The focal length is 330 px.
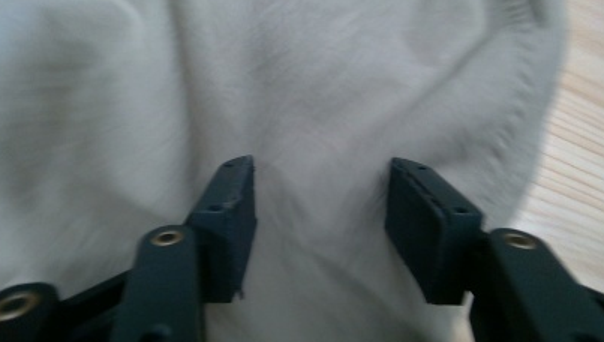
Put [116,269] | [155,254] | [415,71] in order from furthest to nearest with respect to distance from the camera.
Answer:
1. [415,71]
2. [116,269]
3. [155,254]

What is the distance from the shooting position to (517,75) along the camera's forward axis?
0.139 metres

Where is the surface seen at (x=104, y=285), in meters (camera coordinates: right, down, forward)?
(-0.041, 0.024, 0.066)

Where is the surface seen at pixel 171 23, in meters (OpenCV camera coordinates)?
(-0.051, -0.058, 0.125)

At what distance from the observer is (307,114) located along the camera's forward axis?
0.408 feet

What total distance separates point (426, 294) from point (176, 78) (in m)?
0.109

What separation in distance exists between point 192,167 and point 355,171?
58 millimetres

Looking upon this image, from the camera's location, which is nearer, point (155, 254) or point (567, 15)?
point (155, 254)

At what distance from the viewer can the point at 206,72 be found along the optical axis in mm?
122

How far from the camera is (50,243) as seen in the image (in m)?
0.099

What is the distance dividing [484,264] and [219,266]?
0.059m

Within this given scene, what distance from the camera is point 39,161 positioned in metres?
0.106

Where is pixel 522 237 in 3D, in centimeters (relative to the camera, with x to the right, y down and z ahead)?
(4.9, 1.5, 7.2)

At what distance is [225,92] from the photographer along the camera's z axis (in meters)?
0.122

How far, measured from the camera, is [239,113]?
0.397 feet

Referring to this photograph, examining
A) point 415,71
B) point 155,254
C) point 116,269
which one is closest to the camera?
point 155,254

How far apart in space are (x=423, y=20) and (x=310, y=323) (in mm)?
135

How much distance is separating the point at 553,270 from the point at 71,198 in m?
0.131

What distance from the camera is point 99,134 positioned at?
0.363 feet

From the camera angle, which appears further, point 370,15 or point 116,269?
point 370,15

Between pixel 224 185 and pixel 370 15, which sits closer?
pixel 224 185

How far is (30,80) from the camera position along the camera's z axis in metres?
0.111

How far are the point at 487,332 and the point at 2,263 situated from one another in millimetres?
132
